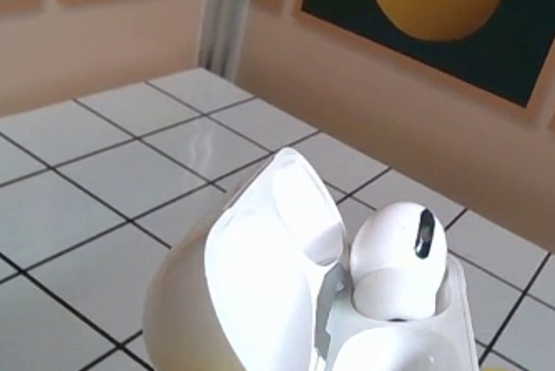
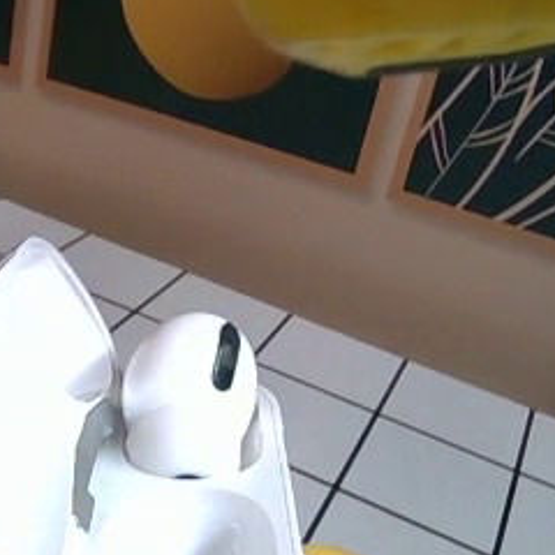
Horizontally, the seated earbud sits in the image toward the left.
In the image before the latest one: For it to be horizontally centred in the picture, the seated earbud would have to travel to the left.
